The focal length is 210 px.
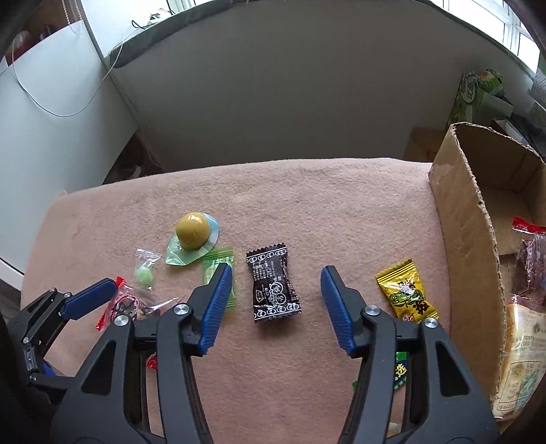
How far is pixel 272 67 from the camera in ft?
1.451

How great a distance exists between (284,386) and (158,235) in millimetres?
153

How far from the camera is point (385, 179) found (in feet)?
0.515

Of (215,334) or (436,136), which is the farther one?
(436,136)

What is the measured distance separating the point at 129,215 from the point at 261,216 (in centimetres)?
14.7

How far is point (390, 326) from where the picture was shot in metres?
0.063

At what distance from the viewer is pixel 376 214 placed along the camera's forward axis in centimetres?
14.3

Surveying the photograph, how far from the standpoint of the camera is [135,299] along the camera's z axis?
0.118 metres

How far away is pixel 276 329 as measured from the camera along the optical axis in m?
0.115

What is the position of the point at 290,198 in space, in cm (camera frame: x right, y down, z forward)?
(1.2, -1.3, 16.2)

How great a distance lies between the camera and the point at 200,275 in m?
0.142

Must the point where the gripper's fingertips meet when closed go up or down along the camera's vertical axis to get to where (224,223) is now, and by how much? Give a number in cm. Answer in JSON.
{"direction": "up", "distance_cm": 3.0}

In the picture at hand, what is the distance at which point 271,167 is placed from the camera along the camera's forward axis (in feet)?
0.602

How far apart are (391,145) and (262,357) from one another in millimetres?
747

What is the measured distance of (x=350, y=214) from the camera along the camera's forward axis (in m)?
0.147

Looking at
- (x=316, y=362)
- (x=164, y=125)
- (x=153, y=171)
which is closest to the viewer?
(x=316, y=362)

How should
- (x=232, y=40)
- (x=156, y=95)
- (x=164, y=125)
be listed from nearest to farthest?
(x=232, y=40), (x=156, y=95), (x=164, y=125)

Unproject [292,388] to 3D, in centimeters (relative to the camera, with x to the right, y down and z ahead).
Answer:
(1.1, 10.2, 9.3)

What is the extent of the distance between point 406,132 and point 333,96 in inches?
11.49

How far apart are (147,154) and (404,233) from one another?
33.65 inches

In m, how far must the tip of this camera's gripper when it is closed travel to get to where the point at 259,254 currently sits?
0.018

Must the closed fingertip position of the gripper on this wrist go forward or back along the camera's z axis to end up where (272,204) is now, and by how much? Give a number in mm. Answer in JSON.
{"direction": "forward", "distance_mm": 33}

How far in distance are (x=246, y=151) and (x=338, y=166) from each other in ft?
1.902

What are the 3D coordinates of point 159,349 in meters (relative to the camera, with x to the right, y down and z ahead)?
(-0.037, 0.044, 0.051)

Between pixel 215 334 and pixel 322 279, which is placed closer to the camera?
pixel 215 334

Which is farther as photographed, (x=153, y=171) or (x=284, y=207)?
(x=153, y=171)

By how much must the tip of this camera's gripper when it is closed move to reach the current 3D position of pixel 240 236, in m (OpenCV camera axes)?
(-0.026, -0.021, 0.023)
